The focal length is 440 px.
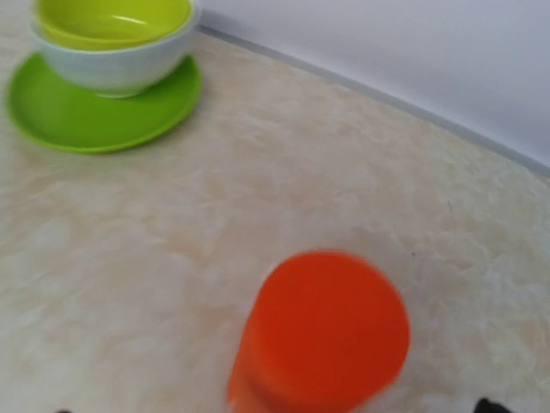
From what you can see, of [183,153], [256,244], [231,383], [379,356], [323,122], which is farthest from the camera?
[323,122]

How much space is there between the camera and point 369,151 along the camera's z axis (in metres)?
0.34

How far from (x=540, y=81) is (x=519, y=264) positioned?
6.49 inches

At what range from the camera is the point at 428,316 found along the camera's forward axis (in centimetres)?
25.9

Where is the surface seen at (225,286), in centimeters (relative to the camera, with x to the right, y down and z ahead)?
(-2.6, 4.6, 25.1)

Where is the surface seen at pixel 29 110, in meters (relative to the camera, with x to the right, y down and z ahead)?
(-0.180, -0.072, 0.298)

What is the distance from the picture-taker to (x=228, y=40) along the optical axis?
0.43 meters

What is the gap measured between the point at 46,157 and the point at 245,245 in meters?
0.15

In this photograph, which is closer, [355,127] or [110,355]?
[110,355]

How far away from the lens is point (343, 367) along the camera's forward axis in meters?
0.12

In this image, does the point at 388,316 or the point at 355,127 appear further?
the point at 355,127

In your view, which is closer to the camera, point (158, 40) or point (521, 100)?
point (158, 40)

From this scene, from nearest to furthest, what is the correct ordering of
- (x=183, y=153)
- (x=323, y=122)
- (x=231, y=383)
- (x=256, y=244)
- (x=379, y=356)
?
(x=379, y=356), (x=231, y=383), (x=256, y=244), (x=183, y=153), (x=323, y=122)

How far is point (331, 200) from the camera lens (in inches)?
11.91

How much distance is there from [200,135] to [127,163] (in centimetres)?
5.9

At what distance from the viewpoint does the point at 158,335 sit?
0.23 meters

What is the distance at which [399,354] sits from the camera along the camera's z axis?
0.13 m

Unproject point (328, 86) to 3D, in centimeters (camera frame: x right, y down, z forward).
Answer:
(5.2, -10.7, 38.1)

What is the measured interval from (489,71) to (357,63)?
0.12 metres

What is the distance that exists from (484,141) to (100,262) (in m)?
0.34

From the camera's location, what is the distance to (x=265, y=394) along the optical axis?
12.7cm

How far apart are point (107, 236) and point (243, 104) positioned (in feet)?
0.51

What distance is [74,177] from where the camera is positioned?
0.919 feet
